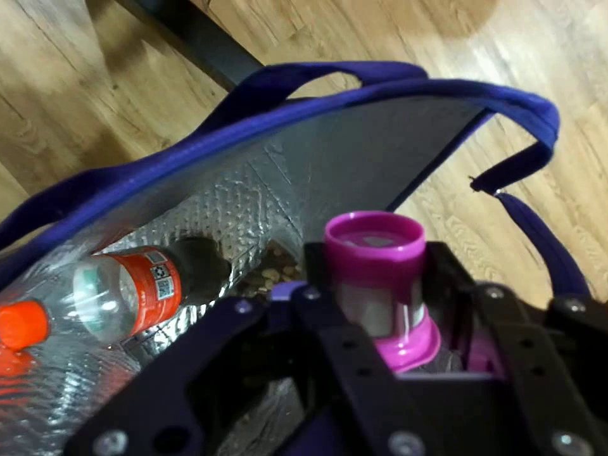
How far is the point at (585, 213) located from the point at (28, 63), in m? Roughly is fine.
about 1.48 m

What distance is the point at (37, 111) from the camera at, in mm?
about 1049 mm

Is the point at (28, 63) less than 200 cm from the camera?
yes

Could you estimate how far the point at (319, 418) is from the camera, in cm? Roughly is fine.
about 9 cm

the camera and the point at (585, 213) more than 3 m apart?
no

